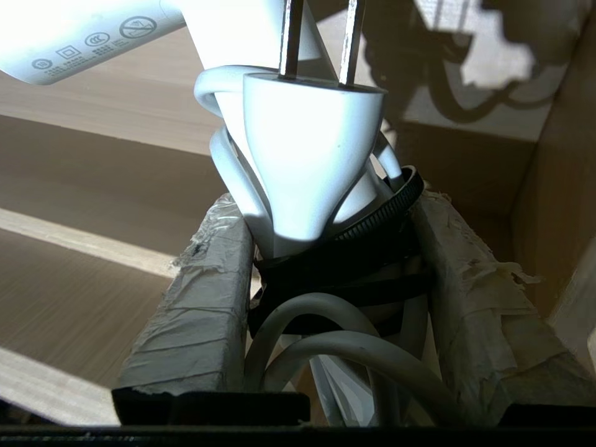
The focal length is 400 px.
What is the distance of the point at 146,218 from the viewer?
0.259m

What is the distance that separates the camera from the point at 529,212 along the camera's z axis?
23.4 cm

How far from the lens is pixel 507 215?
0.900 ft

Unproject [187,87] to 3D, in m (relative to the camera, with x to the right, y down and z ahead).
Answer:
(-0.081, -0.099, 0.292)

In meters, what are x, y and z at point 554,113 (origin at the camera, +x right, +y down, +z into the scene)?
(0.147, -0.063, 0.226)

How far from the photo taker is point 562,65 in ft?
0.720

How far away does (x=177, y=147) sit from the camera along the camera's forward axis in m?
0.330

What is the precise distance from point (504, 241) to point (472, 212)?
0.032m

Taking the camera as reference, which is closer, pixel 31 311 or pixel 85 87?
pixel 31 311

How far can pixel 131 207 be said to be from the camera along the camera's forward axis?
0.881ft

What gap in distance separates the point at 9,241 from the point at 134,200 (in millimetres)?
84

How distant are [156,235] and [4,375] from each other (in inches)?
3.99

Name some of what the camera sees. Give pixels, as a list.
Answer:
- white cord (336, 347)
- plug (308, 156)

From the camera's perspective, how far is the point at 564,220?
0.592 feet

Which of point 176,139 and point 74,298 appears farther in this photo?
point 176,139

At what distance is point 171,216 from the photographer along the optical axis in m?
0.262

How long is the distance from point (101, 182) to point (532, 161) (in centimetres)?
29.3
